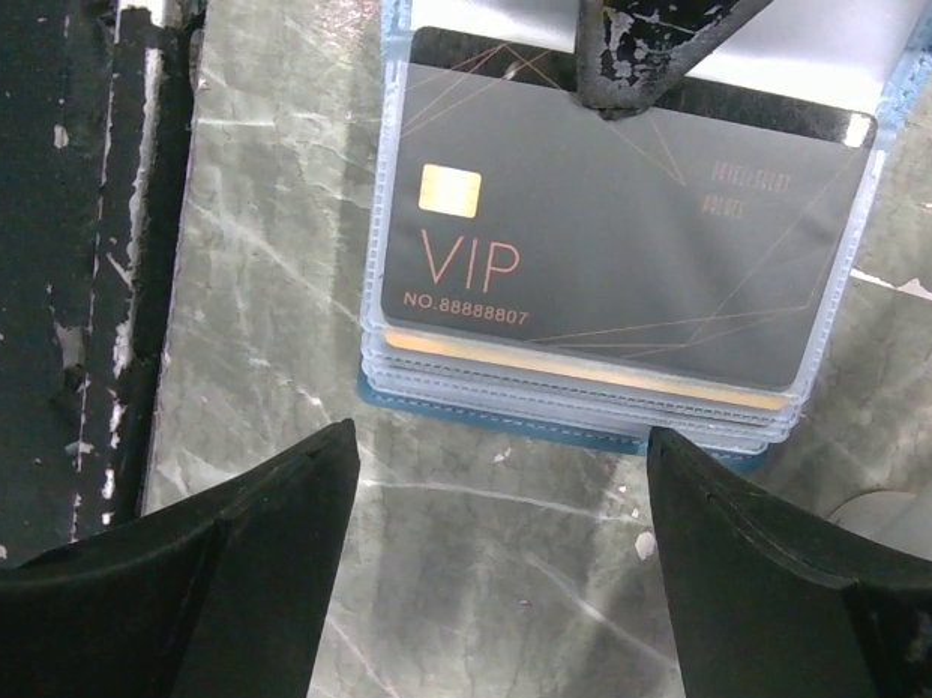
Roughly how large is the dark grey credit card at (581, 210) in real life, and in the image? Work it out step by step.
Real size ≈ 8.5 cm
Edge pixels: (397, 174), (832, 259)
Size in pixels = √((832 − 397)² + (259 − 174)²) = 443 px
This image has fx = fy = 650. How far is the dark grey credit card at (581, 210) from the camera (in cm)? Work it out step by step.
Depth = focal length × real size ÷ size in pixels = 650 × 8.5 ÷ 443 = 12.5 cm
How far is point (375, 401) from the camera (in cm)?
16.3
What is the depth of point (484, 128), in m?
0.121
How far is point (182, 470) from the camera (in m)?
0.174
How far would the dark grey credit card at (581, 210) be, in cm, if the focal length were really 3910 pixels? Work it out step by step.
Depth = focal length × real size ÷ size in pixels = 3910 × 8.5 ÷ 443 = 75.0 cm
